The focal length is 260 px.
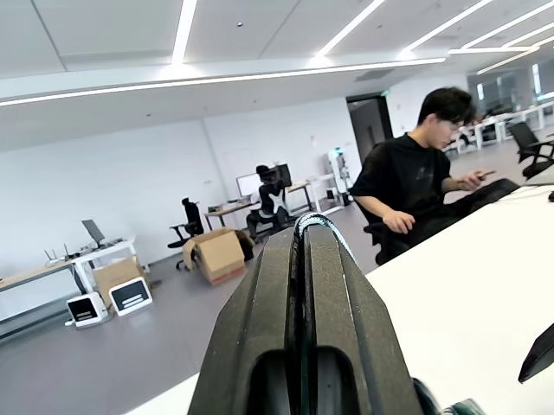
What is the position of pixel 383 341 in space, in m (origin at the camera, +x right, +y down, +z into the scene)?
(0.021, 0.025, 0.056)

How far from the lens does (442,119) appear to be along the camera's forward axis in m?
1.18

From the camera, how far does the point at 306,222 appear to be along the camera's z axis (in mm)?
91

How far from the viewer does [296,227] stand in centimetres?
8.9

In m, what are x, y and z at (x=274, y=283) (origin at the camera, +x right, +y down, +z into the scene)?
(-0.003, 0.015, 0.065)

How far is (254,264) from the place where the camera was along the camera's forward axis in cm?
7.2

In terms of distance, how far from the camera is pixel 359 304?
0.06 meters

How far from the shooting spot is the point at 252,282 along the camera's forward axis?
0.07 meters

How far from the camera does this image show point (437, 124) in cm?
119.3

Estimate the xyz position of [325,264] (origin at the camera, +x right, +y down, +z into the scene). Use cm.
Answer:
(1.0, 1.1, 6.9)

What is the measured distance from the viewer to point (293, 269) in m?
0.07

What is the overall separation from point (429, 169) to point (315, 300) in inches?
55.76

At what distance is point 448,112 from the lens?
3.811 feet
